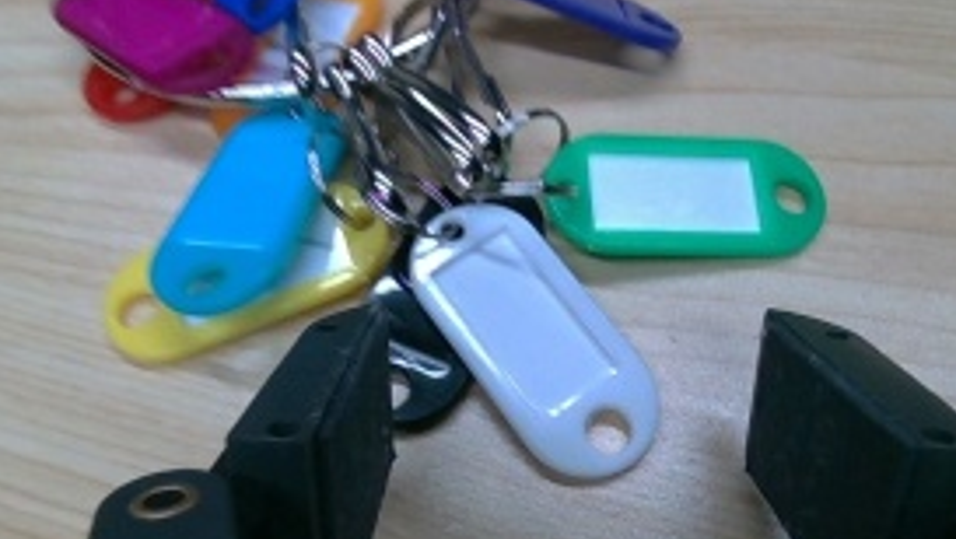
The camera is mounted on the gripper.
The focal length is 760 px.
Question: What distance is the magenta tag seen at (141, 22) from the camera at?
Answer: 139 millimeters

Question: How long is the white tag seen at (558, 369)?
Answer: 48 millimeters

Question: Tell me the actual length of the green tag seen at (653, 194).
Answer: 48 millimeters

